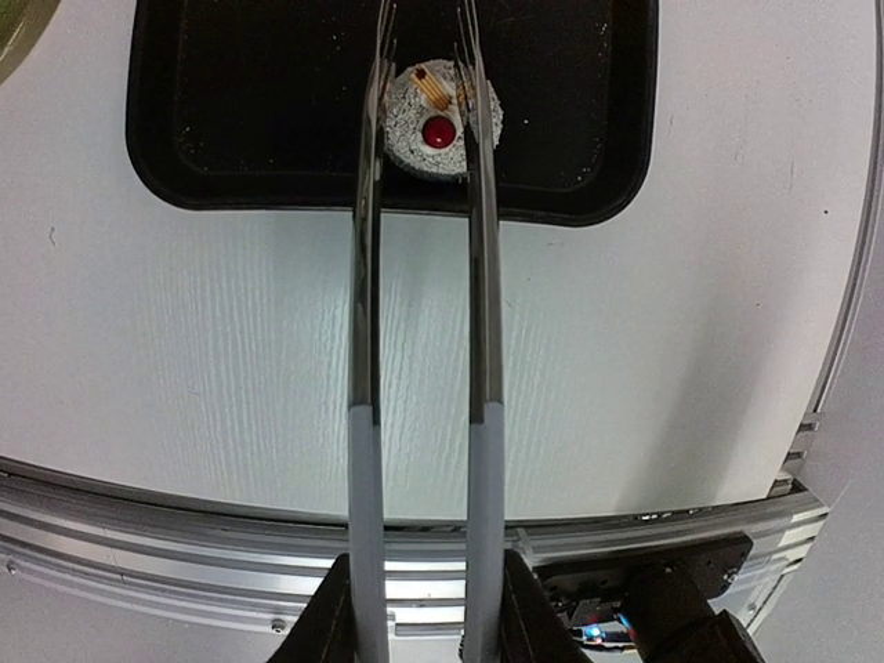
- How far is the black tray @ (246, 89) from where the fingertips are? Reply in plain English.
- The black tray is 210 mm away.
- How far left or right should I steer the arm to line up with the round speckled white pastry? Reply in plain English.
- My estimate is 7 mm to the left.
- How much farther forward along the tool axis is the round speckled white pastry than the fingertips? Reply in plain English.
- About 137 mm, forward only.
